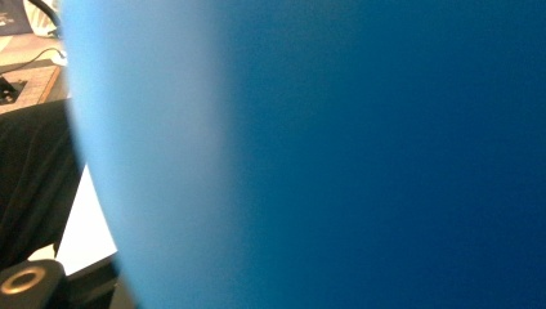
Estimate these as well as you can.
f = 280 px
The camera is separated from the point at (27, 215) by 33.3 cm.
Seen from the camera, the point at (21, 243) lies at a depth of 34.0 cm.
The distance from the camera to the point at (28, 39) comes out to 168.8 cm.
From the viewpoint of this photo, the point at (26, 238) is 34.2 cm away.
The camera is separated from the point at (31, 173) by 33.0 cm.
